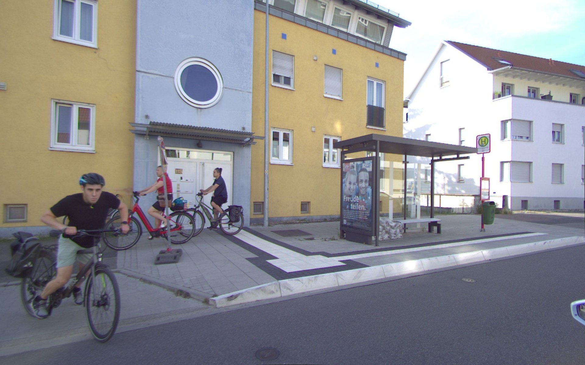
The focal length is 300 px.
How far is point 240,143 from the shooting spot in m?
9.95

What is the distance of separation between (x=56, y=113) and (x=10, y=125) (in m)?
1.02

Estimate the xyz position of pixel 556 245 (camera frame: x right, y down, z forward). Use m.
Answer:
(6.89, 1.53, 7.89)

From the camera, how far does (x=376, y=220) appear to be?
26.8 feet

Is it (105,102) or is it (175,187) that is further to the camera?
(105,102)

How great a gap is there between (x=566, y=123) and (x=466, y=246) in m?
22.8

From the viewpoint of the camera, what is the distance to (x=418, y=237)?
314 inches

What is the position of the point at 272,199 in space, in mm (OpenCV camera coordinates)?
(-827, 539, 11157)

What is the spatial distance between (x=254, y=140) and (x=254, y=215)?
8.53 ft

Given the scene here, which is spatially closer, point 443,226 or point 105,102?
point 105,102

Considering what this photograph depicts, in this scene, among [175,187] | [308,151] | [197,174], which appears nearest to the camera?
[175,187]

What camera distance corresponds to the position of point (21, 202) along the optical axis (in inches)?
301

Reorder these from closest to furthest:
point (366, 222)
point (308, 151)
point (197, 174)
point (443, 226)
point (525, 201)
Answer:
point (366, 222) → point (197, 174) → point (443, 226) → point (308, 151) → point (525, 201)

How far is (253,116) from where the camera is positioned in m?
10.7

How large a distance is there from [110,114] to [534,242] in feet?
39.6

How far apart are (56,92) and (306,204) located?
27.9 ft

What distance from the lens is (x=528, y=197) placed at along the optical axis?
20885 mm

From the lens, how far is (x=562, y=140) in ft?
71.6

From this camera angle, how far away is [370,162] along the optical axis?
282 inches

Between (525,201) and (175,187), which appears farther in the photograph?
(525,201)

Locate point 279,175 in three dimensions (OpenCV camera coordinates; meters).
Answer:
(-0.58, -0.32, 11.28)

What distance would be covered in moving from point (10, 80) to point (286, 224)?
26.7 feet

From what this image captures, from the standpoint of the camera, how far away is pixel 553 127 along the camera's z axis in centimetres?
2173
